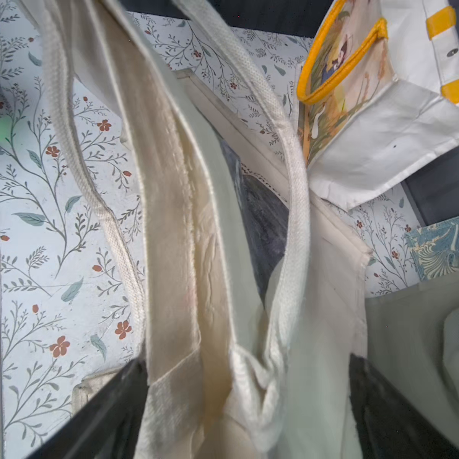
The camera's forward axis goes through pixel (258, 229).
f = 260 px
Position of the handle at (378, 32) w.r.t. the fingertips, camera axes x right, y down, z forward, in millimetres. [147, -258, 201]
